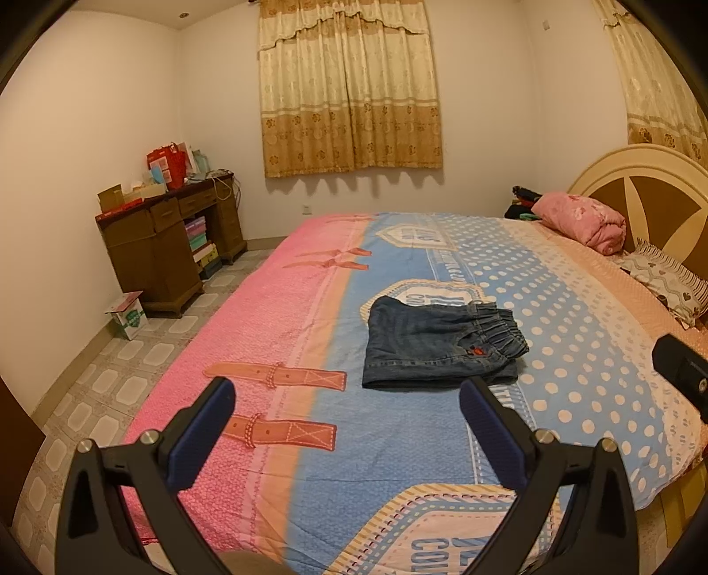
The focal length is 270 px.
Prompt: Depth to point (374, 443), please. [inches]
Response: Depth: 14.5 in.

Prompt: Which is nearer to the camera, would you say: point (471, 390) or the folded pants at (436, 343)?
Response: That would be point (471, 390).

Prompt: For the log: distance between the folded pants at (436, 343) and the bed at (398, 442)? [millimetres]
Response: Approximately 220 mm.

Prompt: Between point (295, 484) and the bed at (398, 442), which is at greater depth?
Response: Farther: the bed at (398, 442)

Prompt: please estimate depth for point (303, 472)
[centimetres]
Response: That's 33.0 cm.

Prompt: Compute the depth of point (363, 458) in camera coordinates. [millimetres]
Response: About 347 mm from the camera.

